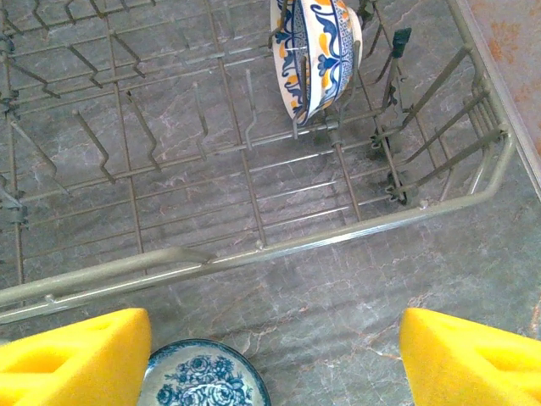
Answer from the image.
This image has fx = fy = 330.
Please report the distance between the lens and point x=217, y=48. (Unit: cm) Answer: Its depth is about 37.8 cm.
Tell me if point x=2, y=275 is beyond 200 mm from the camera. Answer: yes
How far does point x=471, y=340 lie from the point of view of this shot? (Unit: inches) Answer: It's 2.8 in away.
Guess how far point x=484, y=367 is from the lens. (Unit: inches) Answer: About 2.4 in from the camera.
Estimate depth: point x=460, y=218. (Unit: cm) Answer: I'd estimate 32.6 cm.
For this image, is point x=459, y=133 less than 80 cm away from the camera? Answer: yes
